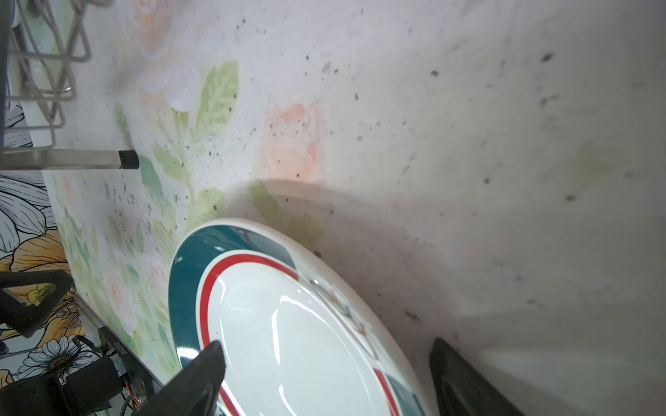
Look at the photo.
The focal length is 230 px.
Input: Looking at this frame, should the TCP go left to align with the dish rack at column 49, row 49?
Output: yes
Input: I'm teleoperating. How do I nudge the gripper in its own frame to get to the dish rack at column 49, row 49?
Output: It's 33.3 centimetres to the left, 13.2 centimetres up and 26.7 centimetres forward.
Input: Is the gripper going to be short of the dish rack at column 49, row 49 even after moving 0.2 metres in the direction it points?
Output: yes
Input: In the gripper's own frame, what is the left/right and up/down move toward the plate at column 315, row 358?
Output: To line the gripper up with the plate at column 315, row 358 in its own frame, it should move 0.7 centimetres to the left and 3.7 centimetres down.
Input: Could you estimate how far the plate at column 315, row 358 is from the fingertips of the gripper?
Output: The gap is 4.4 centimetres.
